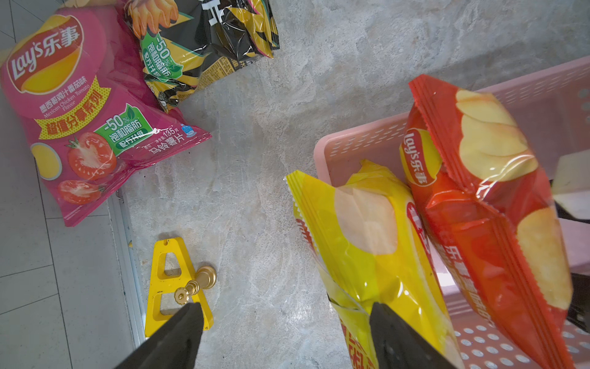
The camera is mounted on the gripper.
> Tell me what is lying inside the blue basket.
The basket is pink, not blue; it has snack bags in it.
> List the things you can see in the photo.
There are several snack bags, a pink basket, a yellow frame-like object with a gold knob, and two dark gripper tips on a grey surface.
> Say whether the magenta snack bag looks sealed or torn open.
The magenta snack bag looks sealed and puffed up.
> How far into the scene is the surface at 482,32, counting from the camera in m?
0.279 metres.
